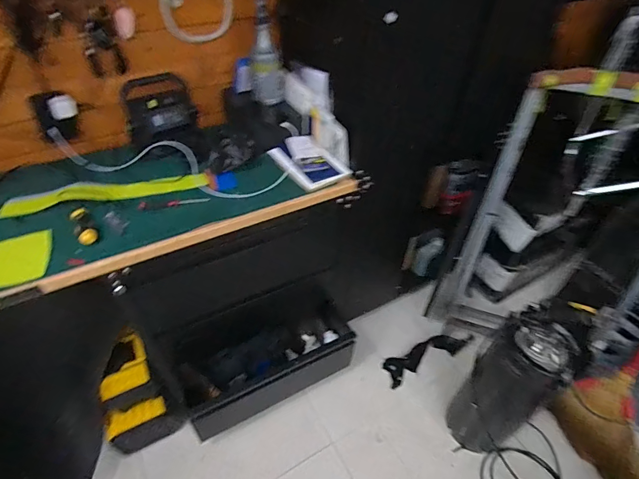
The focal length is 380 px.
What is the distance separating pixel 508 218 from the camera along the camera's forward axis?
1.463 m

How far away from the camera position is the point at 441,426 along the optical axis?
56.05 inches

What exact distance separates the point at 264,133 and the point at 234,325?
2.145 feet

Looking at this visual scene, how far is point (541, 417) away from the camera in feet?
4.494

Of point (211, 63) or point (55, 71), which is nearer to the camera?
point (55, 71)

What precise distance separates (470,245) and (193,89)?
1103 mm

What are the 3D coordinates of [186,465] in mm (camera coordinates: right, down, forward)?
(-456, 771, 1294)

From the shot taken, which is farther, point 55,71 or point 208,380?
point 208,380

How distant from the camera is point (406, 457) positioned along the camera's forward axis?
1.350 m

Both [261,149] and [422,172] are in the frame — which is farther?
[422,172]

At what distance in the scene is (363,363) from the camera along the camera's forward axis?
1.555 meters

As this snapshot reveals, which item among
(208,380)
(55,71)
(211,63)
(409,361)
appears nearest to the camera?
(55,71)

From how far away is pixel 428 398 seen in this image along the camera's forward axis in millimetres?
1497

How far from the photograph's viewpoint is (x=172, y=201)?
3.168 feet

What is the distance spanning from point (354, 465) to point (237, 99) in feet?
4.237

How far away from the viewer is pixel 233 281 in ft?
4.067

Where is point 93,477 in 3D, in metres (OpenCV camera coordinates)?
(-0.731, 0.771, 1.226)

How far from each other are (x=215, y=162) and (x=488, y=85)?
0.943 metres

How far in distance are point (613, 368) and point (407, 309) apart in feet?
2.643

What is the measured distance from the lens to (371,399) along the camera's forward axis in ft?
4.816

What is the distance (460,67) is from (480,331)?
3.529 ft

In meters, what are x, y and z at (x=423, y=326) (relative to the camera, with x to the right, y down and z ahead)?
(0.459, 0.383, 1.674)

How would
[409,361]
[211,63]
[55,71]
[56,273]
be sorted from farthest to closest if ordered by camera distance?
[409,361] → [211,63] → [55,71] → [56,273]
